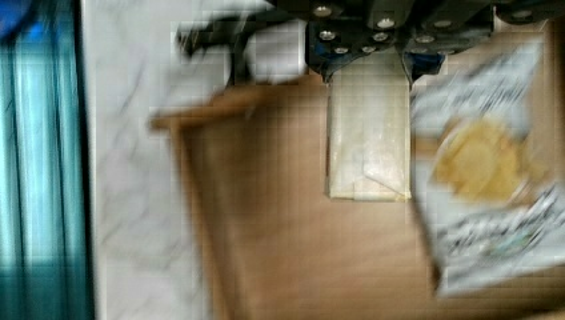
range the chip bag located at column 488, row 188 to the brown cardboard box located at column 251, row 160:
0.202m
